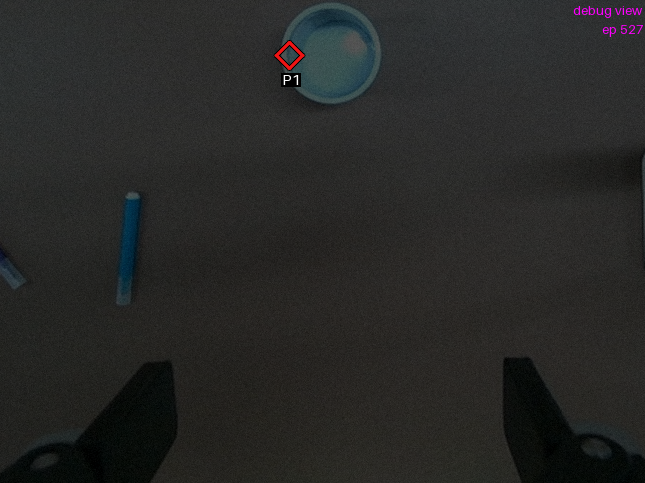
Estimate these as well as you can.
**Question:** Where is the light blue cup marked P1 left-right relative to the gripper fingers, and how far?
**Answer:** Around 2.6 in left.

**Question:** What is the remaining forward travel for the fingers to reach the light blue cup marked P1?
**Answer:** 14.9 in or so.

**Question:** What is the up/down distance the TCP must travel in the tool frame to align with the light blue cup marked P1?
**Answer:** Just 4.8 in up.

